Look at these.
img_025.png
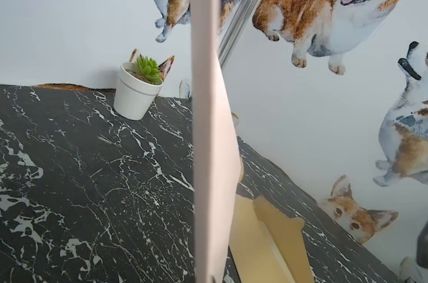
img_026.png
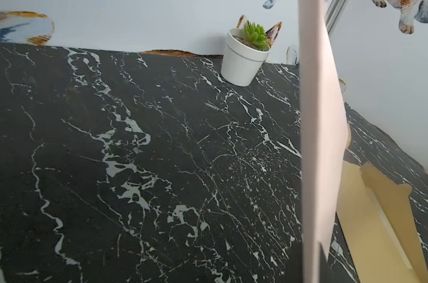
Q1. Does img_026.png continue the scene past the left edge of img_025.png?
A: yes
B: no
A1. A

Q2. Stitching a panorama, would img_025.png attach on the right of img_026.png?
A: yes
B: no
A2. A

